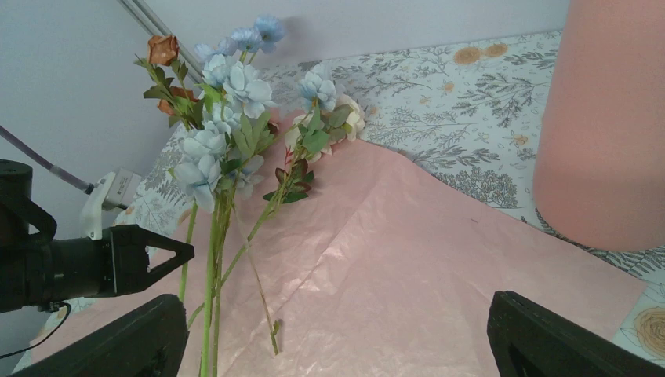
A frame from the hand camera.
Within 5 cm, is the end effector aimed at the leaf at [340, 114]? yes
Is the salmon-pink vase at [599, 180] on the left or right of the gripper as seen in the photo? The lateral correction needed for the salmon-pink vase at [599, 180] is to the right.
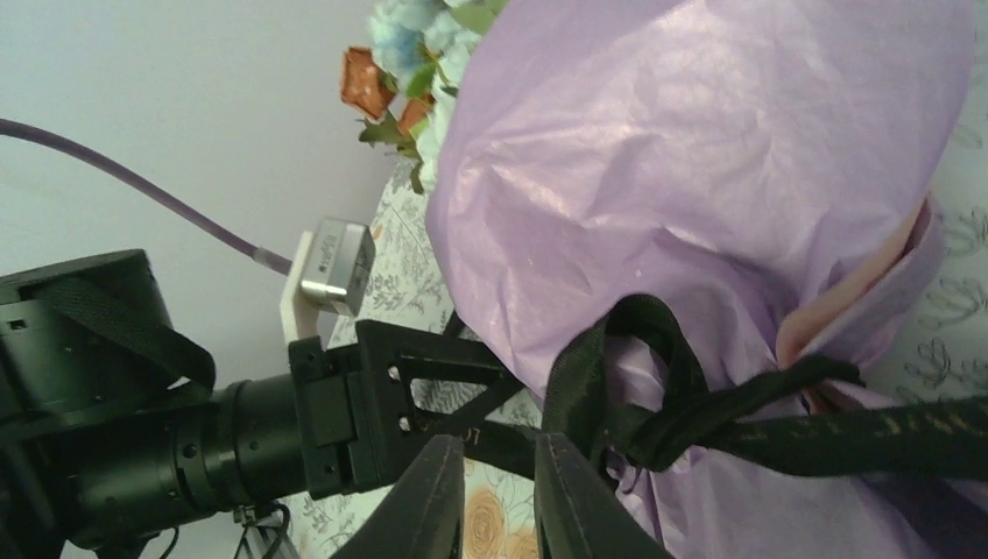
Is the wrapping sheet at [694, 146] on the left or right of the gripper as seen in the photo? The lateral correction needed for the wrapping sheet at [694, 146] is to the right.
